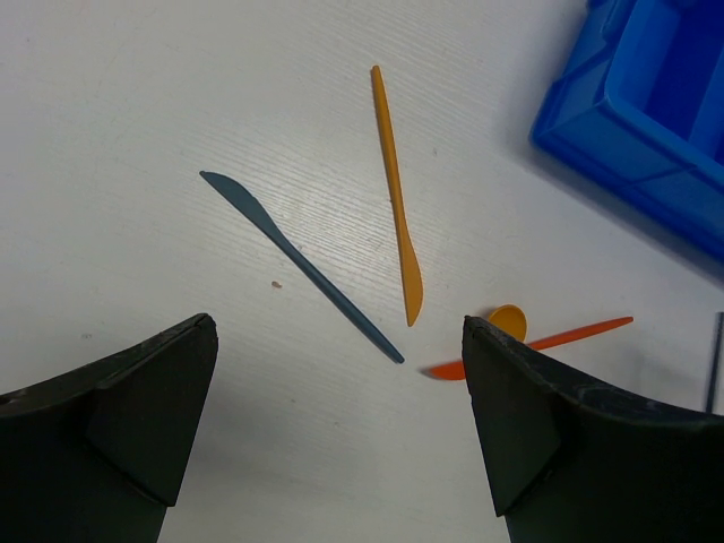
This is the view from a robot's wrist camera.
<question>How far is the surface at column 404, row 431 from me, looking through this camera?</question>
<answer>0.318 m</answer>
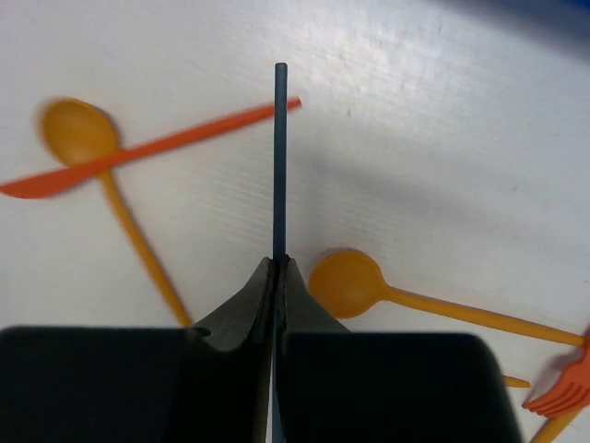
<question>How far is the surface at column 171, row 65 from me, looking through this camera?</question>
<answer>0.203 m</answer>
